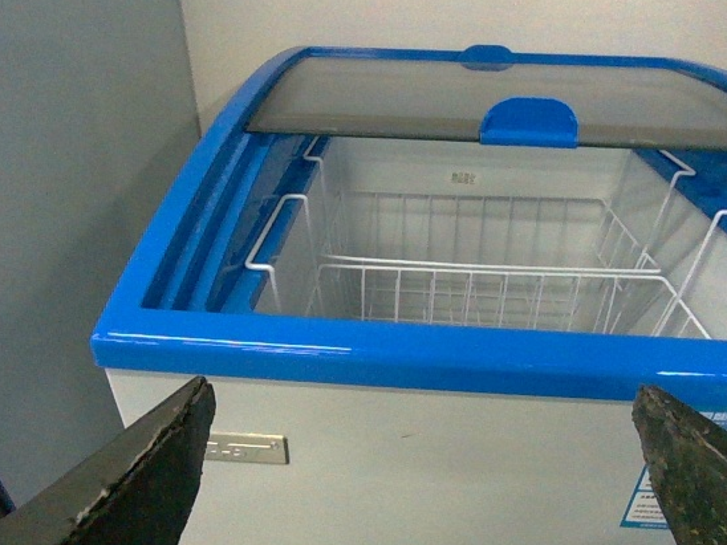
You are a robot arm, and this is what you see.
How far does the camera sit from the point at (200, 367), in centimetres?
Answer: 28.3 centimetres.
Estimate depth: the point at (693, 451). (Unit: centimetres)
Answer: 8.1 centimetres.
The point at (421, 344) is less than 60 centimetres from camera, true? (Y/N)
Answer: Y.
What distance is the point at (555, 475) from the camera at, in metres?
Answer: 0.298 metres.
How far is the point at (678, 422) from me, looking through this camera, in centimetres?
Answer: 8.5 centimetres.
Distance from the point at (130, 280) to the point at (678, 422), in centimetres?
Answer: 29.6 centimetres.
